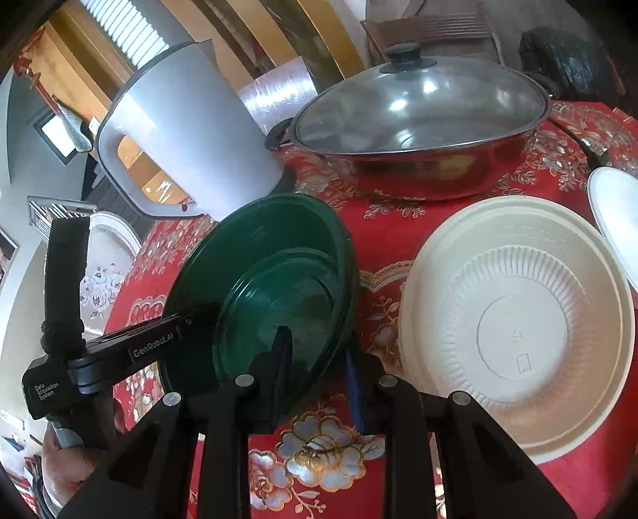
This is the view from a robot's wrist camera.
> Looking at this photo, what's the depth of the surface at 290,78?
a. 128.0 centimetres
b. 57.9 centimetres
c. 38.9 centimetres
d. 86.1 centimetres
b.
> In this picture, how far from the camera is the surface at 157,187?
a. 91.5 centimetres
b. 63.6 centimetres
a.
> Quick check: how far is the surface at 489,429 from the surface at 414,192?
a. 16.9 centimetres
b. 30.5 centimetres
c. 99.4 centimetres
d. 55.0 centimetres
a.
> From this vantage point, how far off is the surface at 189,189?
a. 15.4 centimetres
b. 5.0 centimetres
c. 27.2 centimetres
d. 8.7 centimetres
c.
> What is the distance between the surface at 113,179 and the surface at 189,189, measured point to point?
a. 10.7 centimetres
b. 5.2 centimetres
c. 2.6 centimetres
a.
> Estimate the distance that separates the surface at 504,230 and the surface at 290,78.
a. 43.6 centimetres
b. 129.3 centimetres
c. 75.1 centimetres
c.
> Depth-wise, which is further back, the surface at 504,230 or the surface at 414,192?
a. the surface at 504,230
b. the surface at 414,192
b.
